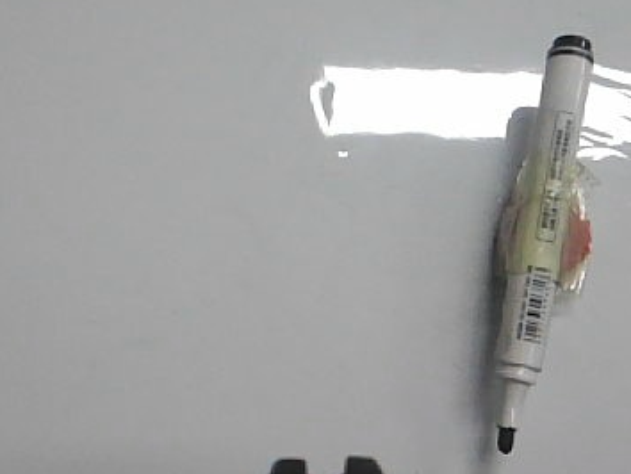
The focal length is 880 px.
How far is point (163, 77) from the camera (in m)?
0.310
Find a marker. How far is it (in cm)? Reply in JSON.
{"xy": [532, 253], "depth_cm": 28.0}
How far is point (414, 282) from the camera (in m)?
0.296
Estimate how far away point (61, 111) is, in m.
0.303
